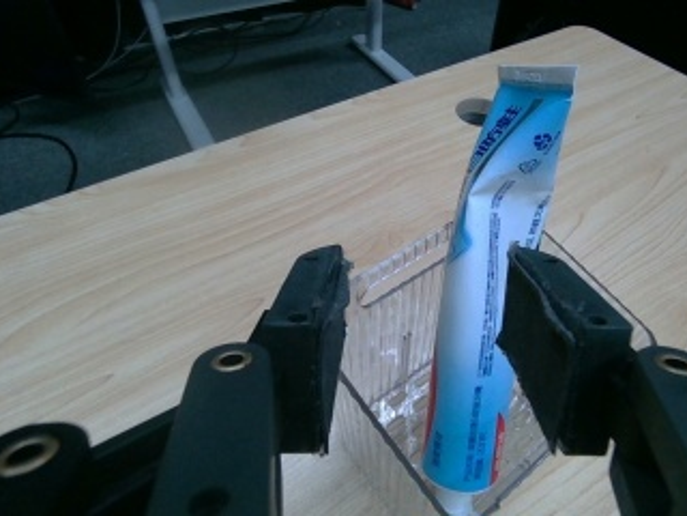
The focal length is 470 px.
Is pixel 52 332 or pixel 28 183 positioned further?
pixel 28 183

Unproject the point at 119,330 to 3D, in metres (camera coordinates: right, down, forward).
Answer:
(-0.141, 0.046, 0.306)

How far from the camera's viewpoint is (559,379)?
0.245 feet

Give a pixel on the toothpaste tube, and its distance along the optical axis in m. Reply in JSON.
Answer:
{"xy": [488, 312], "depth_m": 0.182}

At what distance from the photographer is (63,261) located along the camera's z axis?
0.34m

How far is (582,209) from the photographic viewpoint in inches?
14.22

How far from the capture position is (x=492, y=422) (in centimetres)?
19.6

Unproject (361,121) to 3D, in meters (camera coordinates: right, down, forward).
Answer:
(0.018, -0.129, 0.441)

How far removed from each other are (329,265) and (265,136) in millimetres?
357

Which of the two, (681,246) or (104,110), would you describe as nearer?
(681,246)

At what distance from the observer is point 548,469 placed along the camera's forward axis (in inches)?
9.47

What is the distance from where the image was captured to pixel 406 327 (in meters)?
0.23

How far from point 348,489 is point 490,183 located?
0.17 meters

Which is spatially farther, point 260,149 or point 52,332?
point 260,149

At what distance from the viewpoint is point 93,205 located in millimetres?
377

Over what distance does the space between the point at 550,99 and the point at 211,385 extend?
14.5 centimetres

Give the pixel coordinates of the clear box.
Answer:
[398,323]

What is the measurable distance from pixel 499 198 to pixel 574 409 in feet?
0.37

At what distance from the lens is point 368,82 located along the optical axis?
5.551 feet
